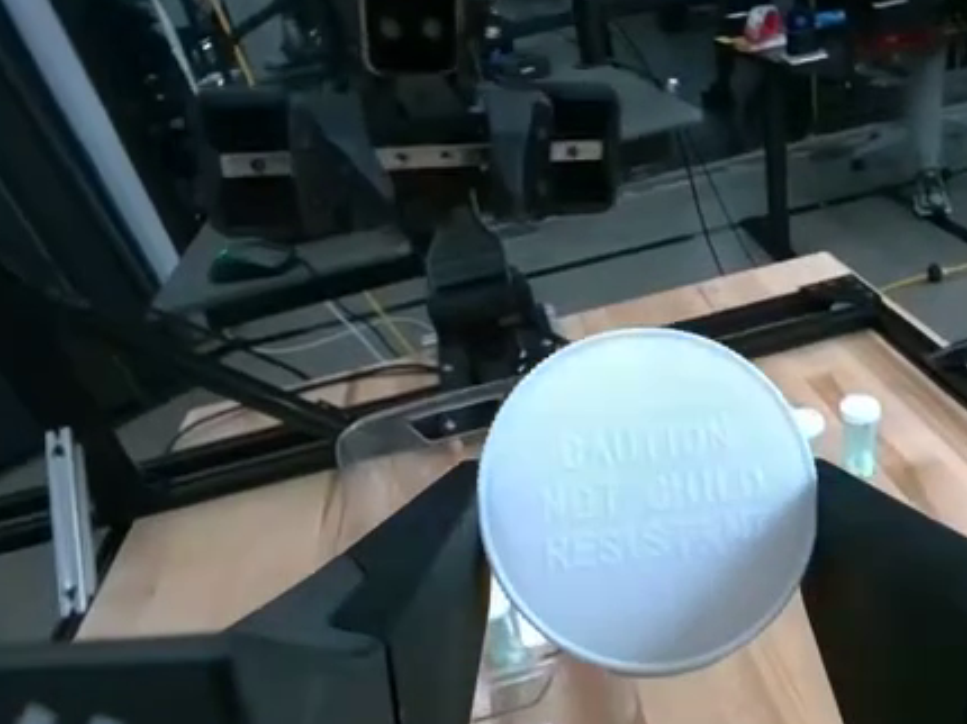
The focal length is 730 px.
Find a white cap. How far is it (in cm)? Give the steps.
Position in the image: (648, 468)
Edge pixels: (646, 331), (646, 673)
Size in the image = 673 − 331 = 342 px
Real size ≈ 4.3 cm
Depth = focal length × real size / size in the image = 730 × 4.3 / 342 = 9.2 cm
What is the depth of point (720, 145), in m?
3.620
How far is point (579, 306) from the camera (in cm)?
259.9
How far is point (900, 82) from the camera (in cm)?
308.1
